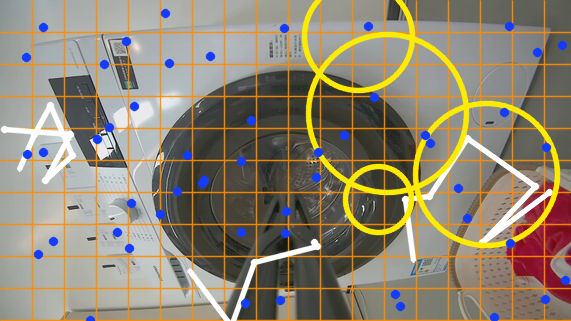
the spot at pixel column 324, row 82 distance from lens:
0.23 m.
